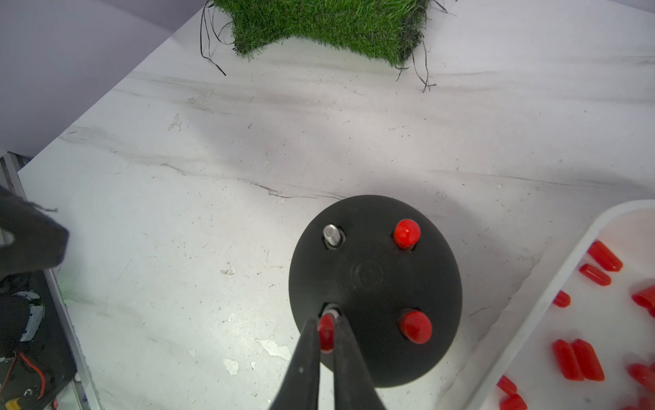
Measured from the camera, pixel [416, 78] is 0.29 meters away.
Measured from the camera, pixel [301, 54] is 0.35 meters away.
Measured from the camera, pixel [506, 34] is 0.29 meters away.
